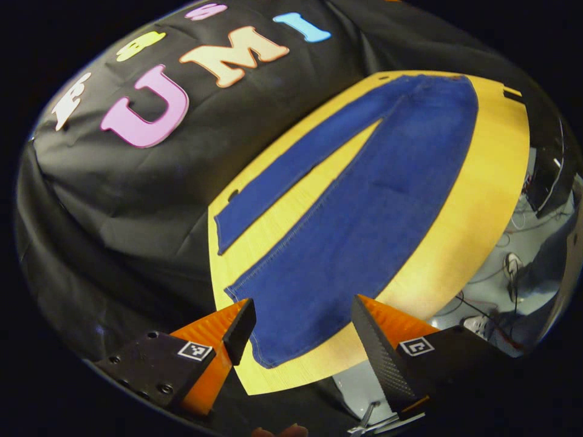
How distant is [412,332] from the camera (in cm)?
7.1

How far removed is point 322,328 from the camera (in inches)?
7.46

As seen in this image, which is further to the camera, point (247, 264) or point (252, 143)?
point (252, 143)

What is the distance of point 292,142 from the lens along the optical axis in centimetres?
58.9

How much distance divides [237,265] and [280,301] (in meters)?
0.159

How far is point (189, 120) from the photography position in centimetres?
49.4

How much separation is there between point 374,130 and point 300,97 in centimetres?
42.9

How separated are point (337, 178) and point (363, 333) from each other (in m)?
0.293

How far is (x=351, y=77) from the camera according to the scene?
645 mm

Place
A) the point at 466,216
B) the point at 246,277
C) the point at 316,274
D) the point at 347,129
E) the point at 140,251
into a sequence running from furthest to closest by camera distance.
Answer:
the point at 140,251 → the point at 347,129 → the point at 246,277 → the point at 316,274 → the point at 466,216

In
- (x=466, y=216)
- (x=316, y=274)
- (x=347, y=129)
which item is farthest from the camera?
(x=347, y=129)

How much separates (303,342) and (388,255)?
0.155 m

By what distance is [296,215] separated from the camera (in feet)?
1.171

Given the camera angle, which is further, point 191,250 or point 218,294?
point 191,250

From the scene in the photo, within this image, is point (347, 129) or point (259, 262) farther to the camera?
point (347, 129)

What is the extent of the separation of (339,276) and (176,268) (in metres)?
0.681

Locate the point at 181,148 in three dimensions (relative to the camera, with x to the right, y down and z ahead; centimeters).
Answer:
(-36.8, -26.5, 53.3)

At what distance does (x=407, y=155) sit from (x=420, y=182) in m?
0.078

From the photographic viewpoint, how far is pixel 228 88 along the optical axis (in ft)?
1.596

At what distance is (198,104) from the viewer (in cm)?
47.6

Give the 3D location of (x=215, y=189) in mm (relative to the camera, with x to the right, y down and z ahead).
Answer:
(-285, -126, 685)

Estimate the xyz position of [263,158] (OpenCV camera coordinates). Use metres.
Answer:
(-0.099, -0.242, 0.653)

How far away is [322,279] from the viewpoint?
0.233 m
